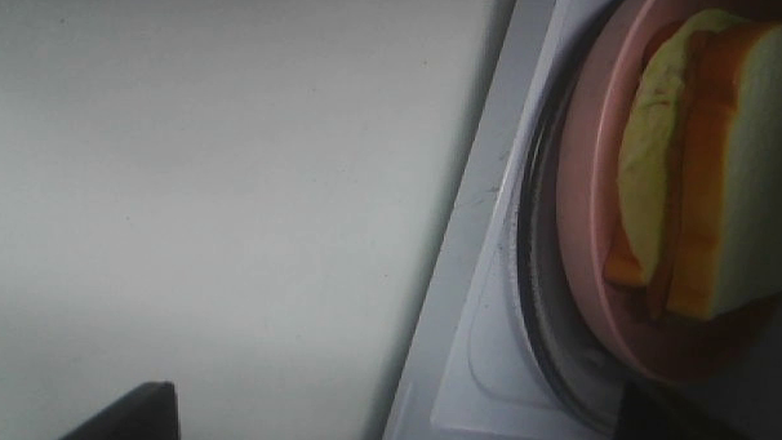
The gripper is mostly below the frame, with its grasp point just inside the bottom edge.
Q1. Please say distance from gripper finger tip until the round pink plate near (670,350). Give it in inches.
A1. approximately 10.0 inches

